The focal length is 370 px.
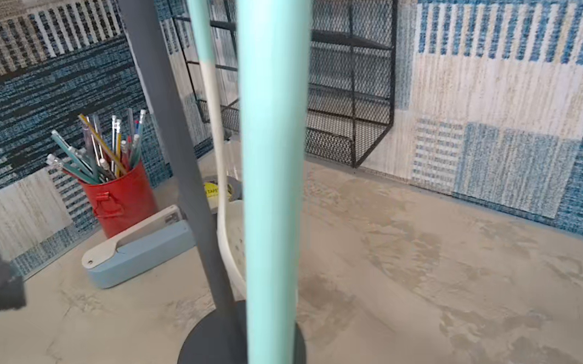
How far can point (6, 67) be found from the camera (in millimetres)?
509

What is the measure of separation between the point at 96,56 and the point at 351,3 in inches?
16.75

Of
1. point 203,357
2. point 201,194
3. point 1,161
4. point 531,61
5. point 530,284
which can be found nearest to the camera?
point 201,194

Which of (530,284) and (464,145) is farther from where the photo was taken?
(464,145)

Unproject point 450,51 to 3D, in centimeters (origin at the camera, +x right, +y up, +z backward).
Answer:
(21.2, 16.4, -51.9)

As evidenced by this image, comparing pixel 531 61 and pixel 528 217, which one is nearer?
pixel 531 61

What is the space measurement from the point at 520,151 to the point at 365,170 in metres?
0.236

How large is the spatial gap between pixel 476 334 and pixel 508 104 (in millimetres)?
280

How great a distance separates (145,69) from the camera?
0.731 feet

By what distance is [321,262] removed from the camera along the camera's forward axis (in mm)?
496

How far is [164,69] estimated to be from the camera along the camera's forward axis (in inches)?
8.91

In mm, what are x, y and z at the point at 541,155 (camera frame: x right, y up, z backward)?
(325, 32, -511)

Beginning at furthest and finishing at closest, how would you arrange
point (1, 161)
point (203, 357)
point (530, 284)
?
point (1, 161) → point (530, 284) → point (203, 357)

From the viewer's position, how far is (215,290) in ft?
1.080

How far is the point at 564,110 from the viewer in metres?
0.474

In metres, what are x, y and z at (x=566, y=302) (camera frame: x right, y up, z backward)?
(0.295, -0.123, -0.419)

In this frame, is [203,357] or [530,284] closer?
[203,357]

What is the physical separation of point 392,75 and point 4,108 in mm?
571

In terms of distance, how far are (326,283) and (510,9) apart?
37.6cm

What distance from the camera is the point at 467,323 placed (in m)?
0.409

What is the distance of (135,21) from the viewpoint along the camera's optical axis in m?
0.208

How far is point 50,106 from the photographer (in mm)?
568

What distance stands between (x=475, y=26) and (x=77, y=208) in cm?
67.8
